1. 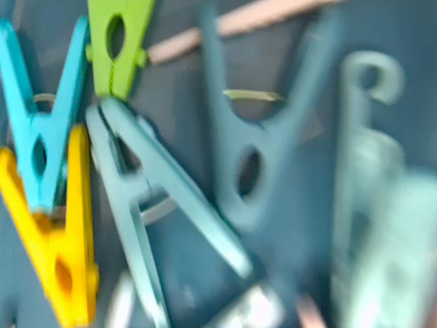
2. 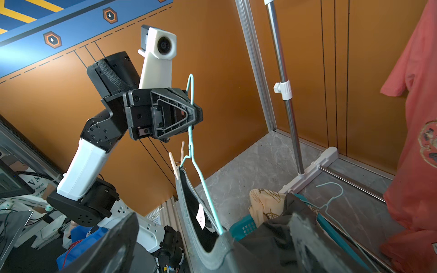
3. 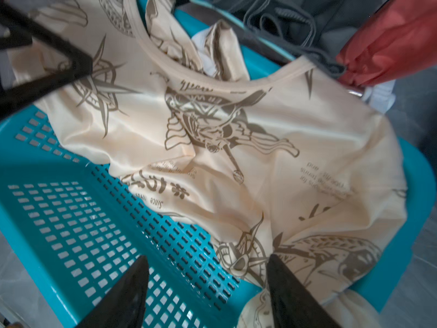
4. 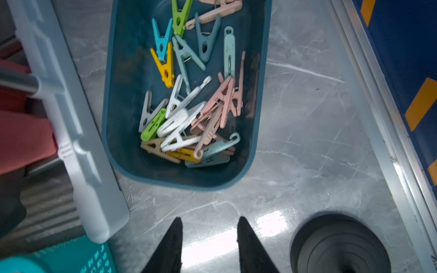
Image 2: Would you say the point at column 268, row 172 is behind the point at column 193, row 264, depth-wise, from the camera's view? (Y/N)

Y.

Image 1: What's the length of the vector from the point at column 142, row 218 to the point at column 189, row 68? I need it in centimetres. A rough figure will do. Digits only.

4

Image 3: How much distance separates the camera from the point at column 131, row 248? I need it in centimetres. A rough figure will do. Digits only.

22

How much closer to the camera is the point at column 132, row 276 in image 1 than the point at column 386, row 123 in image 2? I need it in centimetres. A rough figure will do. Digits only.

34

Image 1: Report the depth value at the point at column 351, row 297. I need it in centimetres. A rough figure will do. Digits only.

13

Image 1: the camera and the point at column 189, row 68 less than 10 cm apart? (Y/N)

N.

